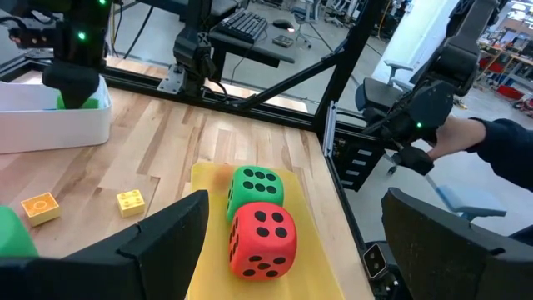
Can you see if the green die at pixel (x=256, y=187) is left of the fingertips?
yes
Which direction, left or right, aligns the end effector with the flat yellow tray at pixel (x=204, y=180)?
left
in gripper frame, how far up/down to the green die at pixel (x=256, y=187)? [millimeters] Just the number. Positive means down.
136
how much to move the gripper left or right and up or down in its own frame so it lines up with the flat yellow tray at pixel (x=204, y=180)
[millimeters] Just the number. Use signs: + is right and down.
-124, 152
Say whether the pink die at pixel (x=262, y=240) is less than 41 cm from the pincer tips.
yes
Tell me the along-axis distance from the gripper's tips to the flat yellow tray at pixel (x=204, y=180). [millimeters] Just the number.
331
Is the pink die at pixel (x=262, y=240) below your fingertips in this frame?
yes
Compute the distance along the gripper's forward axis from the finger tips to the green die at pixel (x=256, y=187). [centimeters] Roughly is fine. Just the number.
27
